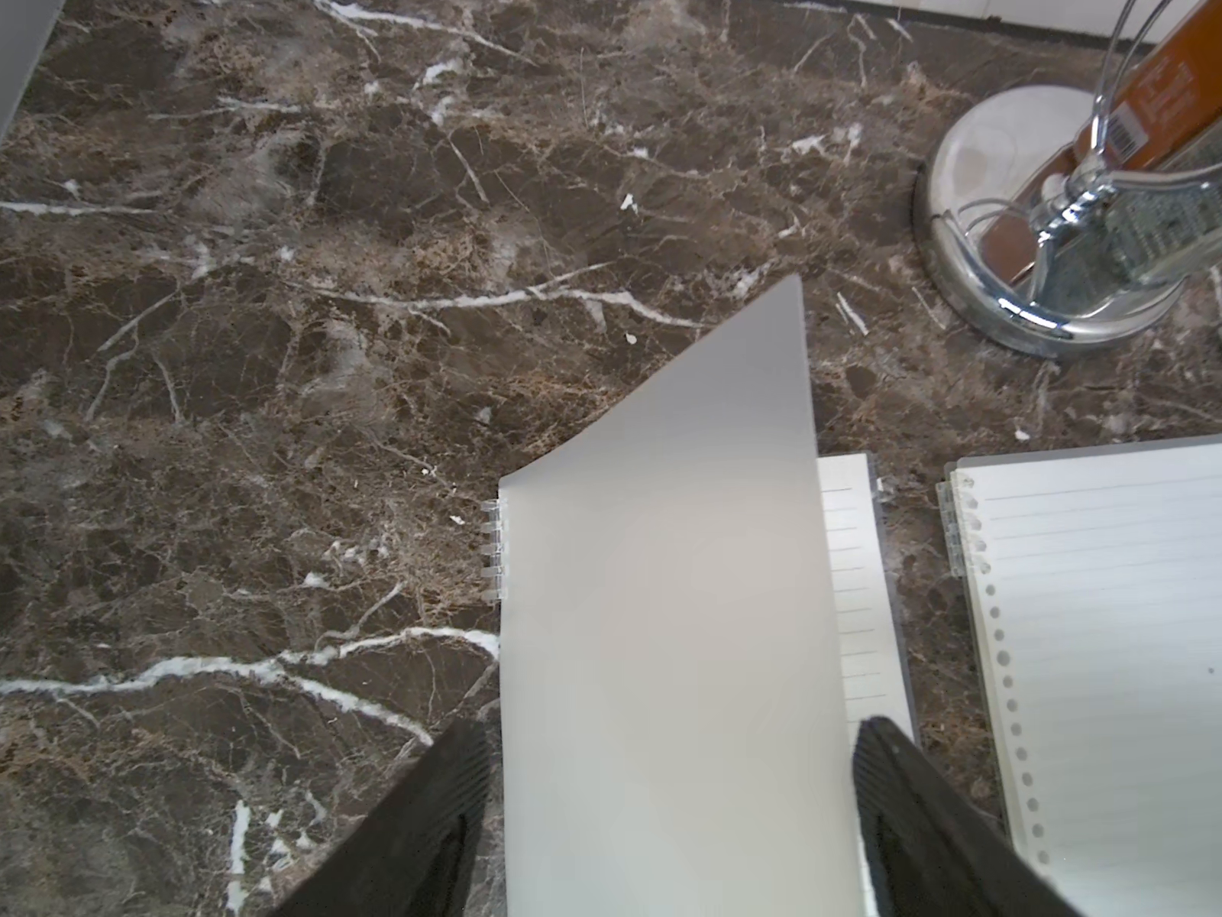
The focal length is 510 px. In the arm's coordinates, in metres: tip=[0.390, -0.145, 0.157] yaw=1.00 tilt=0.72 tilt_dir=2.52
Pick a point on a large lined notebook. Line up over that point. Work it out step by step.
Large lined notebook: at (1200, 772)
Going straight down, the gripper lands at: (653, 660)
Error right in the picture ≈ 0.243 m
Error up in the picture ≈ -0.046 m
Picture right, in the arm's axes = (cos(yaw), sin(yaw)) = (cos(1.00), sin(1.00)) = (0.540, 0.841)
Picture up, in the arm's axes = (-sin(yaw), cos(yaw)) = (-0.841, 0.540)
Move = error right * picture right + error up * picture up = 0.243 * (0.540, 0.841) + (-0.046) * (-0.841, 0.540) = (0.170, 0.180) m
New position = tip + move = (0.390, -0.145) + (0.170, 0.180) = (0.560, 0.035) m
Length of the move = sqrt(0.170^2 + 0.180^2) = 0.248 m
Lined up to begin with (within 0.02 m)? 0.248 >= 0.02, so no
